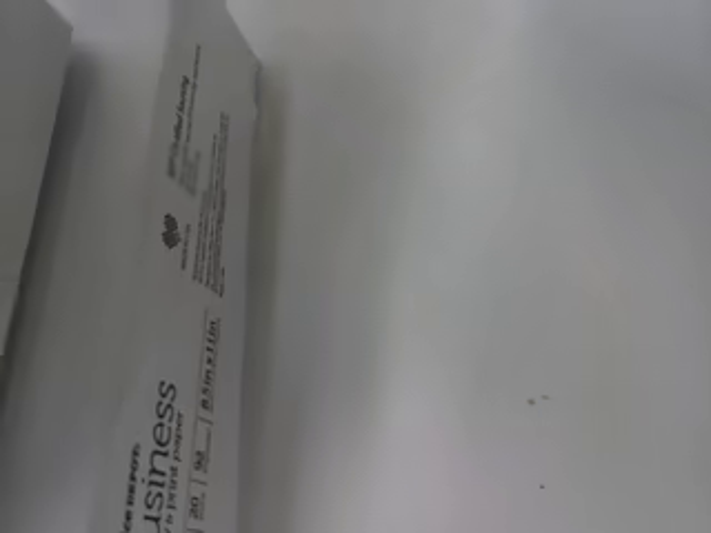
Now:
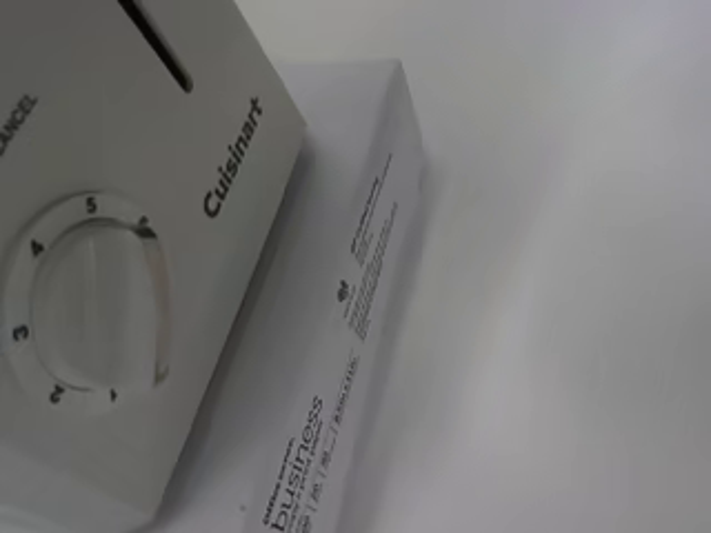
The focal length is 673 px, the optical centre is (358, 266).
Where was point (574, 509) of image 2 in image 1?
out of view
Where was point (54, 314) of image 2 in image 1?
out of view
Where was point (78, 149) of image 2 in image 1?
out of view
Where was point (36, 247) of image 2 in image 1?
out of view
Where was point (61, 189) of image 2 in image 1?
out of view
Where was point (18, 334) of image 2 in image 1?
out of view
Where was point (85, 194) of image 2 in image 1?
out of view
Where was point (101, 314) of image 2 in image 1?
out of view
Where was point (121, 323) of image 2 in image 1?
out of view
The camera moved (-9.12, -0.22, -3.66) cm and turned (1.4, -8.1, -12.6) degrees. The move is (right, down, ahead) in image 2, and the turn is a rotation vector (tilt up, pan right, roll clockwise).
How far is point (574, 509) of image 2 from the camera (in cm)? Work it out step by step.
Match in image 1: out of view, so can't triangulate
Estimated depth: about 21.3 cm
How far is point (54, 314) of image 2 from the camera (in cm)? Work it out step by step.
Match in image 1: out of view, so can't triangulate
Estimated depth: about 15.0 cm
